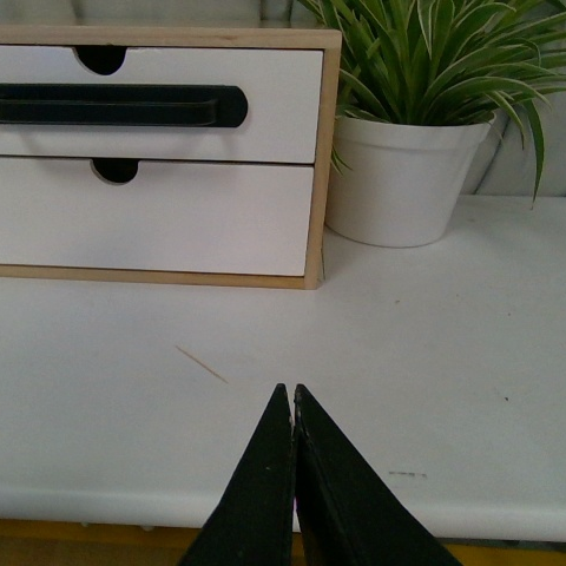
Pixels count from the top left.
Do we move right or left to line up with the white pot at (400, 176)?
Right.

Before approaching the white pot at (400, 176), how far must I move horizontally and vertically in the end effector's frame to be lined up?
Right: 0.149 m, then down: 0.066 m.

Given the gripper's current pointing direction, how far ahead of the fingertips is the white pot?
Around 0.382 m.

